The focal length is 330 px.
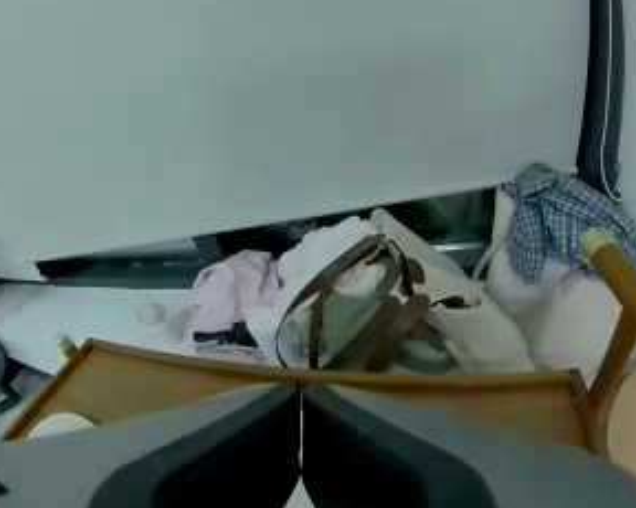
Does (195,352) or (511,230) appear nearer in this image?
(511,230)

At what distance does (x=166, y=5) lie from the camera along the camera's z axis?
0.470 metres

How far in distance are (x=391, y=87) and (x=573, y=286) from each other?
0.431 metres

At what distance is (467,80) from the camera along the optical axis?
19.74 inches

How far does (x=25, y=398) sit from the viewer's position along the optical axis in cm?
119.3

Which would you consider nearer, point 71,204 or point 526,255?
point 526,255

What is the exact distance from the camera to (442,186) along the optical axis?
637 mm

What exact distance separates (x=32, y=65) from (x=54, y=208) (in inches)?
16.30

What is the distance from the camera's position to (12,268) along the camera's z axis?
1.065m

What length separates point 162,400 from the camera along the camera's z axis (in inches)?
13.97

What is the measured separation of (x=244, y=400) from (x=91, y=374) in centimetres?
44.2

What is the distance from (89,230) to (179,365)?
0.671 m

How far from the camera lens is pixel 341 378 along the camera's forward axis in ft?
1.071

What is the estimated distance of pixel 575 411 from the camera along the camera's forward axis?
24.3cm

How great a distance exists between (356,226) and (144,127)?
491 mm

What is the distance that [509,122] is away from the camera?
21.11 inches

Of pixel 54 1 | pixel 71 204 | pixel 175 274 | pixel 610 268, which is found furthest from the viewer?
pixel 175 274

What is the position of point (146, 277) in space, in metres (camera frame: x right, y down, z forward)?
(-0.581, 0.086, 1.060)

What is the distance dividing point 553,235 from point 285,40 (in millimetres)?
536

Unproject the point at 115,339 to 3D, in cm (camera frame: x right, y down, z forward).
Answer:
(-62.5, 27.4, 93.3)

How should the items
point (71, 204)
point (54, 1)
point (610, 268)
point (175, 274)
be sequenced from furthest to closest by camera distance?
1. point (175, 274)
2. point (71, 204)
3. point (54, 1)
4. point (610, 268)

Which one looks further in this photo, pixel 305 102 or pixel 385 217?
pixel 385 217

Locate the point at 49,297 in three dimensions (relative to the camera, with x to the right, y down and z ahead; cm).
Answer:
(-114.5, 20.5, 119.6)
